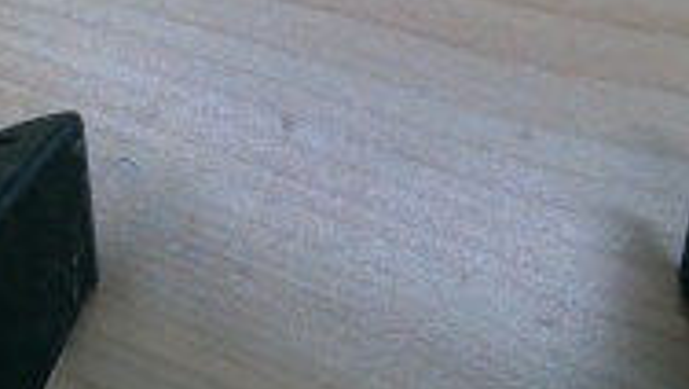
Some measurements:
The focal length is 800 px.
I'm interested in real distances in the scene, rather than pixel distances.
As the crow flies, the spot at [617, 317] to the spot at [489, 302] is 1.6 cm.
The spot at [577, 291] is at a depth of 10.3 cm.
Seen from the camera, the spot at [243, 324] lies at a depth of 10.1 cm.
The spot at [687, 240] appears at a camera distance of 10.1 cm.
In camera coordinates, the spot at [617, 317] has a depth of 10.2 cm.
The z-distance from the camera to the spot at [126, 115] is 11.2 cm.
